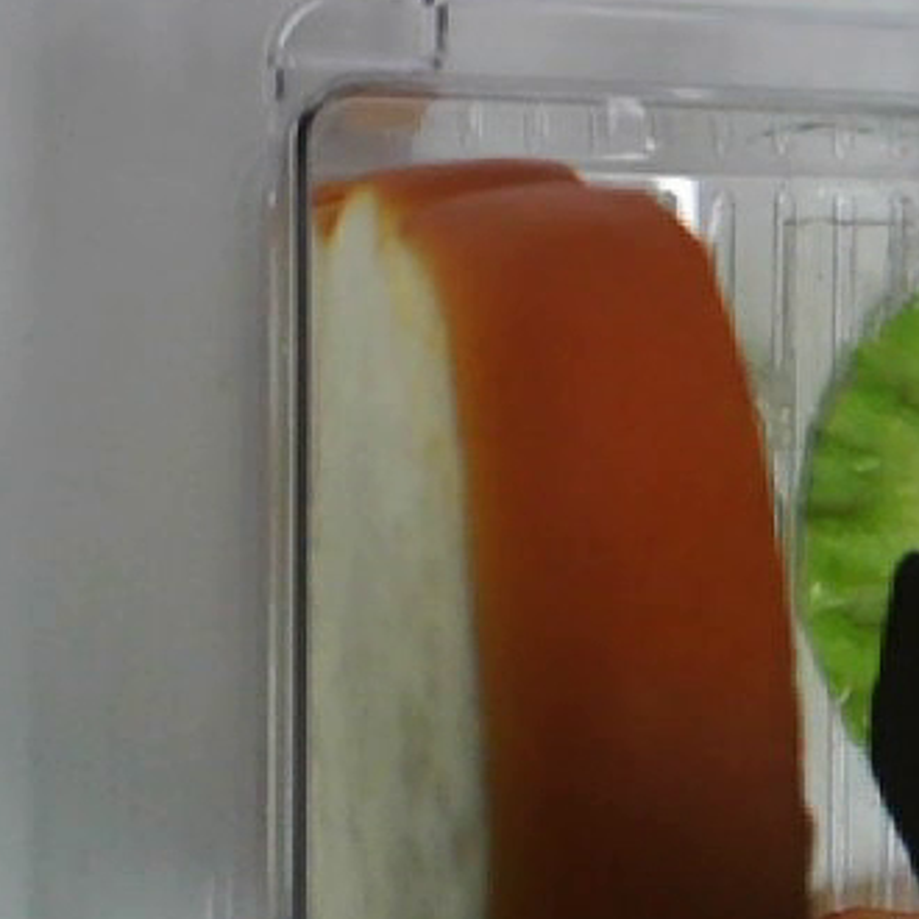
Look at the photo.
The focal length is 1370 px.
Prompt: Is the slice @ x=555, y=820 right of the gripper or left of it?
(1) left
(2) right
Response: (2)

